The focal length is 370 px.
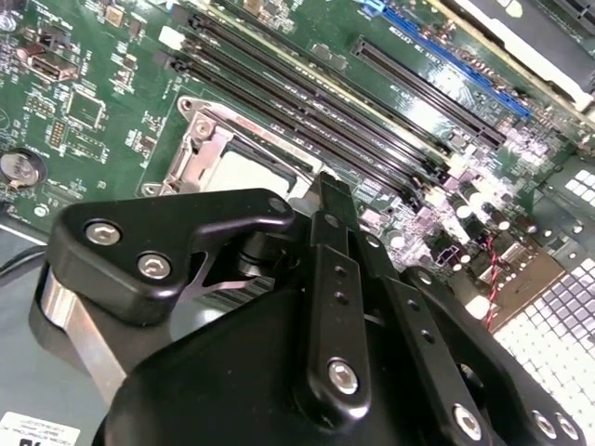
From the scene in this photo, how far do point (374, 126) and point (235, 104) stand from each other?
0.235ft

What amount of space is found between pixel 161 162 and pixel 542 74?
6.93 inches

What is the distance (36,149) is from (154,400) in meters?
0.202

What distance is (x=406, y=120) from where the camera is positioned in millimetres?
188

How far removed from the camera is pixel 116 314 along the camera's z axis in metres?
0.070

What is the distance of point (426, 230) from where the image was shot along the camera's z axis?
0.728ft

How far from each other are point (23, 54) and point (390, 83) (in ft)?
0.560

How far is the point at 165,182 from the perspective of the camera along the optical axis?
0.665ft

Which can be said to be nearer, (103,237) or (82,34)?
(103,237)

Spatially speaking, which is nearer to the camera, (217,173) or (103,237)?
(103,237)

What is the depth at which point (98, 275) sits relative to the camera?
68 millimetres

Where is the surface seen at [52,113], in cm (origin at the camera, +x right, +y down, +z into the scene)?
(-12.8, -5.6, 19.0)

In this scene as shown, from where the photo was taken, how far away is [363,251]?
117mm

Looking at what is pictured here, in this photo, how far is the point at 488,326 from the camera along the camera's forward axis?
0.219 metres

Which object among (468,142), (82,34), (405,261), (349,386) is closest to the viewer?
(349,386)

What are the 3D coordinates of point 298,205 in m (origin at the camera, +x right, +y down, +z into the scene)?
(0.001, -0.006, 0.137)

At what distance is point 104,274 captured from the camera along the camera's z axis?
0.220 ft

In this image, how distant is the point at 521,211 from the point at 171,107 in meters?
0.204

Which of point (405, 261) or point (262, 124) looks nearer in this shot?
point (262, 124)

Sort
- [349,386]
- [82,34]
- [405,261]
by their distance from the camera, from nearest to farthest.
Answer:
[349,386] → [82,34] → [405,261]

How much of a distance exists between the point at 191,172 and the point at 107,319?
13.8 cm

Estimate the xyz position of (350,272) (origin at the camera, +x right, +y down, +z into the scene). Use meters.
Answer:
(0.014, 0.013, 0.095)

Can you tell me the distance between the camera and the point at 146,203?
0.088 metres
